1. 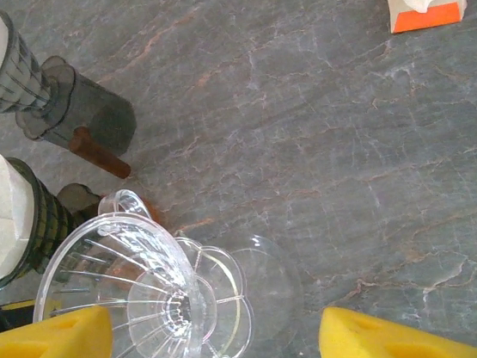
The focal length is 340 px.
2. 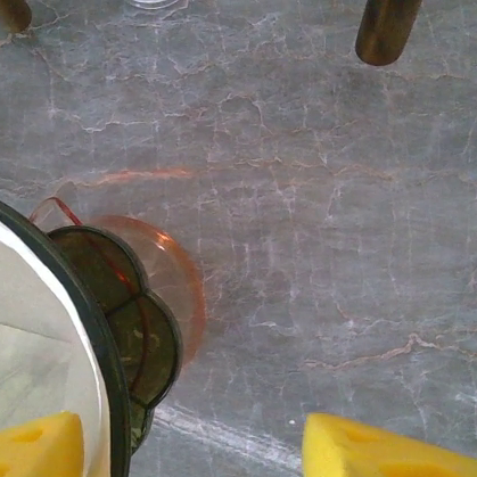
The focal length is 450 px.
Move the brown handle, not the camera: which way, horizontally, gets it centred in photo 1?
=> Right.
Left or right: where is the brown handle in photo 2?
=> Right.
